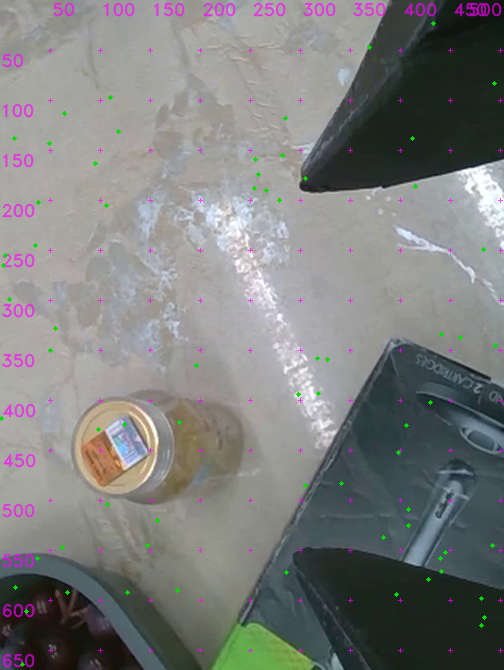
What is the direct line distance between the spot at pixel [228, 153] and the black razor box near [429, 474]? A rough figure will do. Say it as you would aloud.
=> Twenty-one centimetres
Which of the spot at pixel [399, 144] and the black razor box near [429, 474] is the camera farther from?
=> The black razor box near [429, 474]
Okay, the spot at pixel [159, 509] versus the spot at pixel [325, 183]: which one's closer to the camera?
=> The spot at pixel [325, 183]
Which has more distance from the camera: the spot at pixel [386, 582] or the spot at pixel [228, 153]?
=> The spot at pixel [228, 153]
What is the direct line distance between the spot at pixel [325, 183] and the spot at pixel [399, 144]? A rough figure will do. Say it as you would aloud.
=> Three centimetres
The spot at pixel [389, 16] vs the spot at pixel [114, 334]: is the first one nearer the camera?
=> Yes
